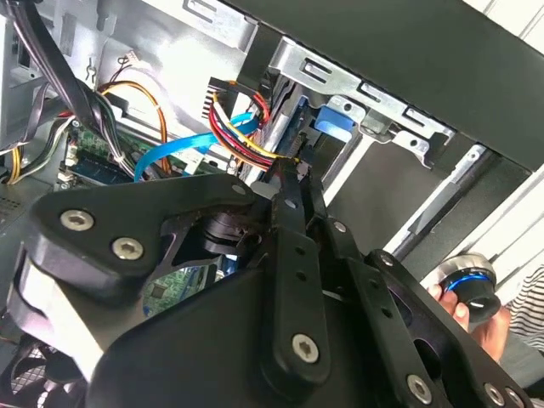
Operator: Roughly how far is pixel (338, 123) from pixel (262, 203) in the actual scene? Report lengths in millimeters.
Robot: roughly 52 mm
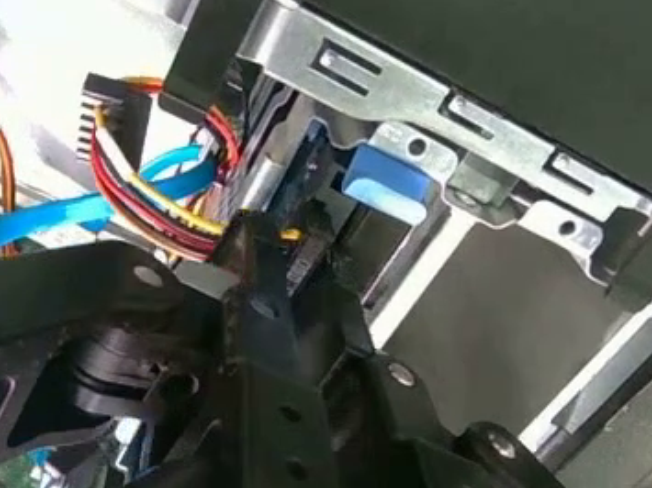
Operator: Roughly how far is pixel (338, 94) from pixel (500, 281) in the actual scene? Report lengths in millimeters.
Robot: roughly 137 mm
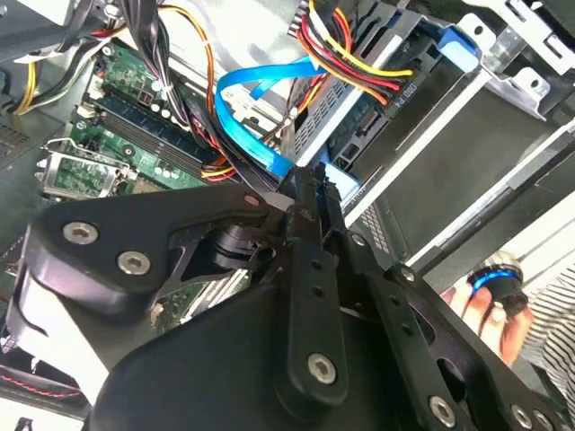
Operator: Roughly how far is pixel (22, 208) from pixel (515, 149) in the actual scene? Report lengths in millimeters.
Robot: roughly 388 mm
